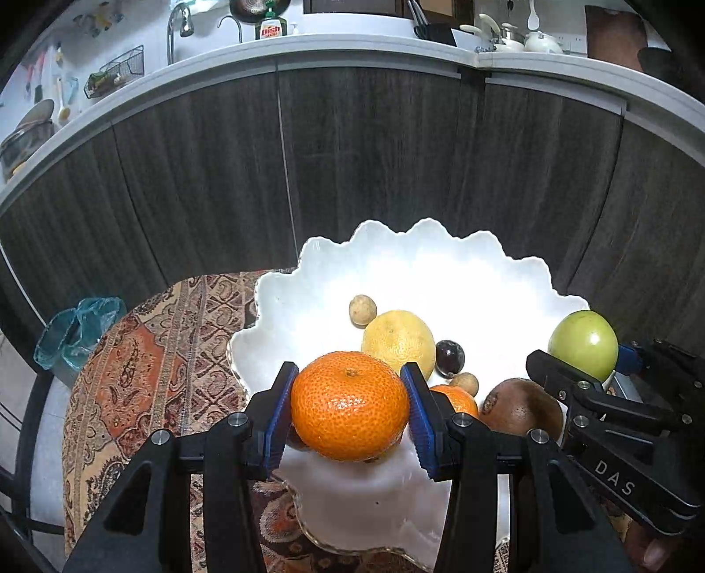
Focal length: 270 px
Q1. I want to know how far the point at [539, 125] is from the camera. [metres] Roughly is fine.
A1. 0.31

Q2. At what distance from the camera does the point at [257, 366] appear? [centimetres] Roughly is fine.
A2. 16

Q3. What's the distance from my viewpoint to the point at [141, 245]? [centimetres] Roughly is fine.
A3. 55

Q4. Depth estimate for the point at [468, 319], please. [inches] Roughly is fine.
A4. 10

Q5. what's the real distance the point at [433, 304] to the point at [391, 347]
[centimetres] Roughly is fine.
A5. 11

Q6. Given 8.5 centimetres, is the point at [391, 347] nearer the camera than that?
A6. no

